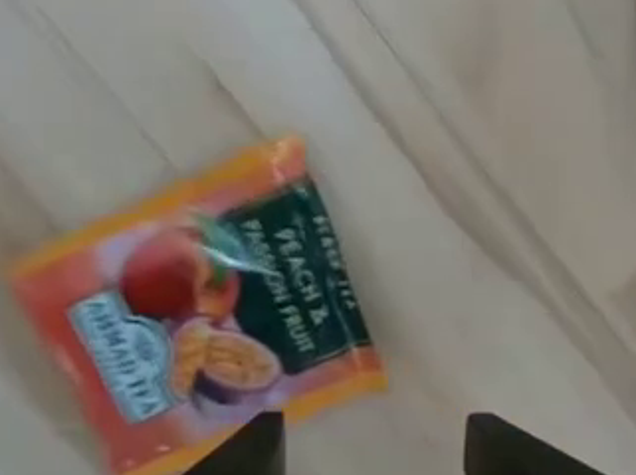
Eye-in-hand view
If the camera pans right, does the orange sachet near column 199, row 341 leave the frame earlier or later than whatever is at the centre right now?
Earlier
Would lifting the orange sachet near column 199, row 341 straight up in the picture leave it on the left side of the image?
Yes
